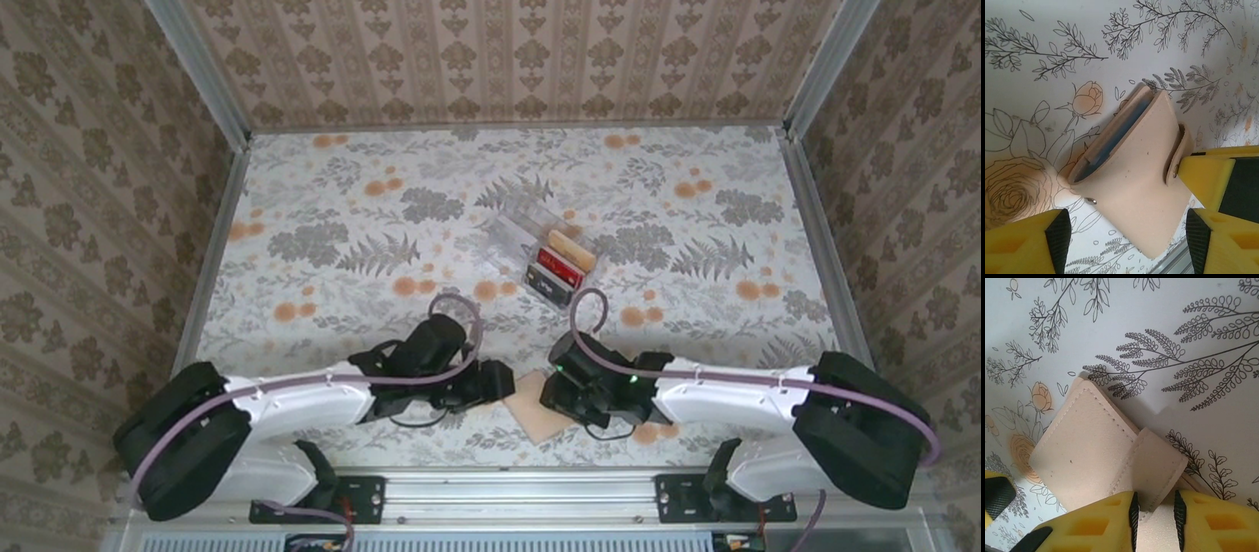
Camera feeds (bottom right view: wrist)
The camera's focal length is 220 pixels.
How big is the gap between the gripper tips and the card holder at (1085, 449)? The distance from the fingertips to the card holder at (1085, 449) is 1.5 in.
